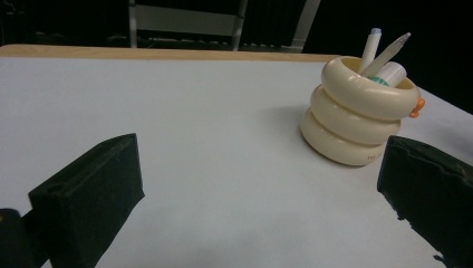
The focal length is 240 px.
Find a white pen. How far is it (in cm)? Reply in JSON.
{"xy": [393, 48], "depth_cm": 25.2}
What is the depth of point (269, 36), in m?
2.612
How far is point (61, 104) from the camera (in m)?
0.263
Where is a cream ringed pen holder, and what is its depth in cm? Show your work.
Position in the image: (355, 113)
Edge pixels: (340, 162), (374, 81)
Size in the image = √((374 - 340)² + (162 - 81)²) = 88 px
Real size ≈ 9.2 cm
Distance from the camera = focal length · real size / size in the image = 240 · 9.2 / 88 = 25.1 cm
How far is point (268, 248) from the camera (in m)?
0.183
